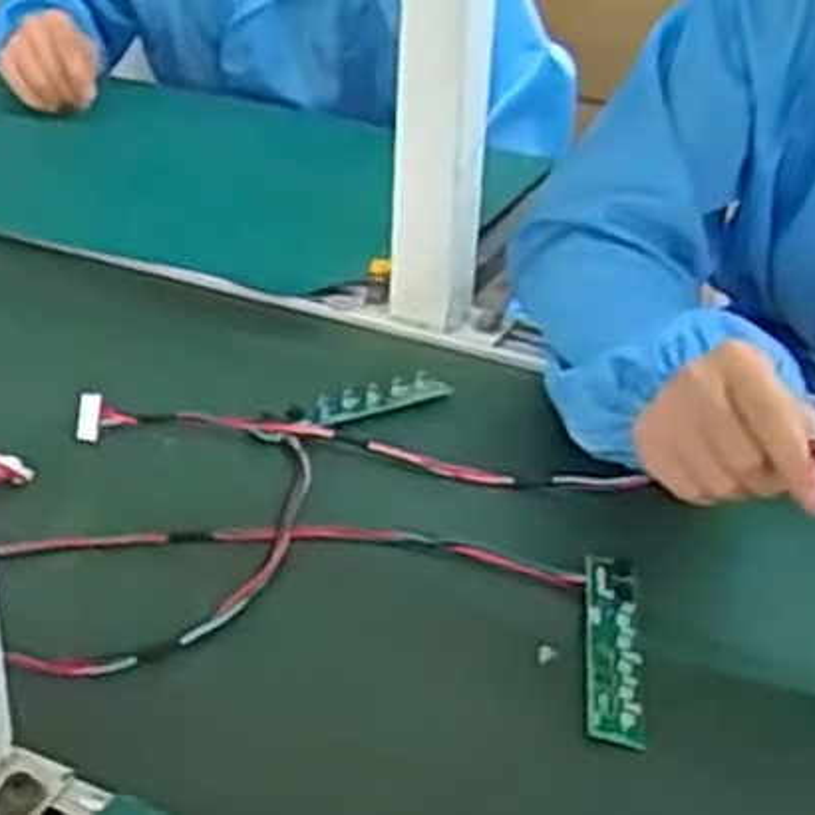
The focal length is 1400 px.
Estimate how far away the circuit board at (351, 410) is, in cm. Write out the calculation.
Edge pixels: (250, 434), (443, 381)
Physical span ≈ 11.0 cm
Span in the image = √((443 − 250)² + (434 − 381)²) = 200 px
Distance = focal length × physical span / span in the image = 1400 × 11.0 / 200 = 77.0 cm
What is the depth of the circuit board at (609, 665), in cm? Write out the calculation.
Edge pixels: (612, 557), (614, 745)
Physical span ≈ 8.1 cm
Span in the image = √((614 − 612)² + (745 − 557)²) = 188 px
Distance = focal length × physical span / span in the image = 1400 × 8.1 / 188 = 60.3 cm
